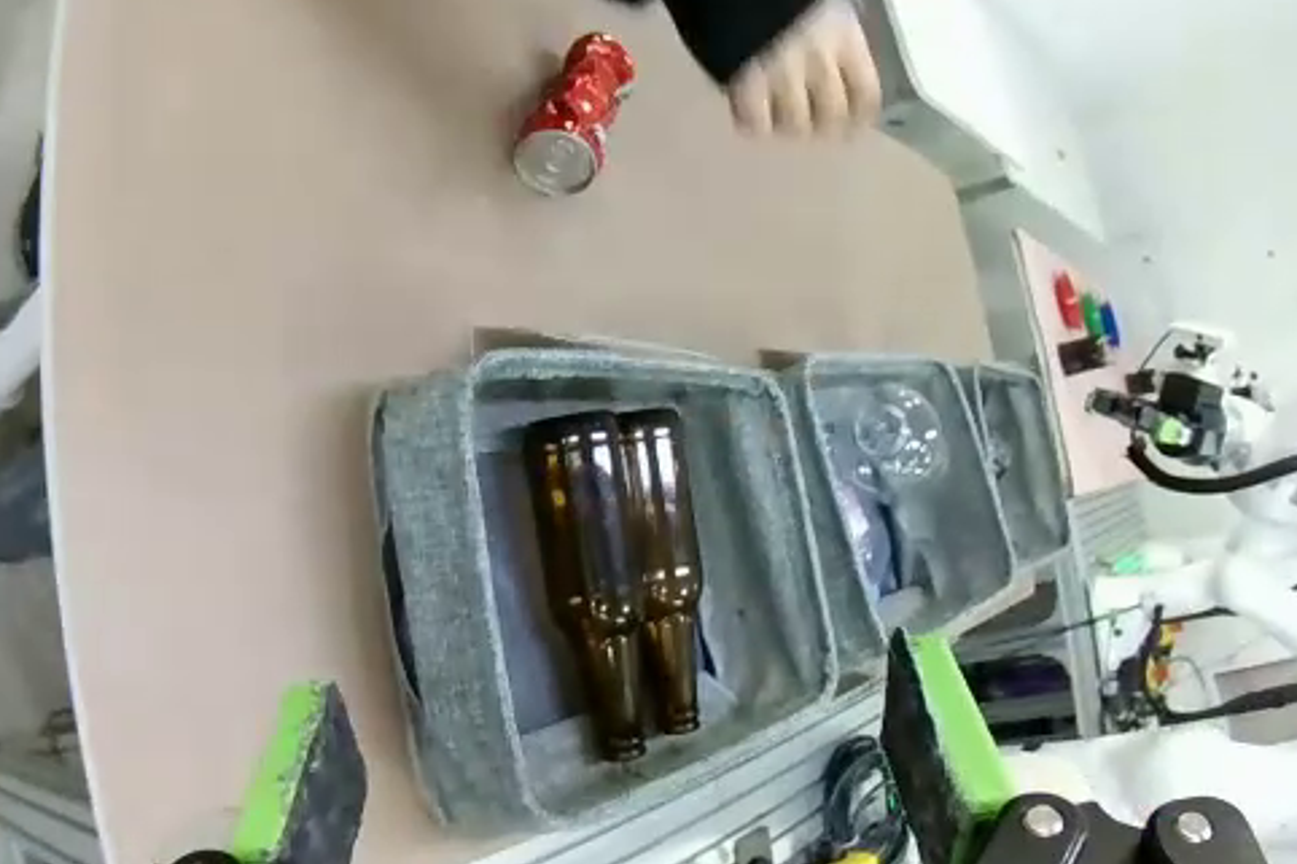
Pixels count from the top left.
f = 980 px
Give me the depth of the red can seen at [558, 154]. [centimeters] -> 58.7 centimeters.
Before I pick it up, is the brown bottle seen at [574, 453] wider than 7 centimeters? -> No.
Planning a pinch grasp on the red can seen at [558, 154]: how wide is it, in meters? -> 0.045 meters.
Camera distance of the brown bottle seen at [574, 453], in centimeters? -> 53.9 centimeters.
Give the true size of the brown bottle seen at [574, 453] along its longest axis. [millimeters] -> 199 millimeters.
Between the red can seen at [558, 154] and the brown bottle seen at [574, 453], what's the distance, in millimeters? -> 189 millimeters.
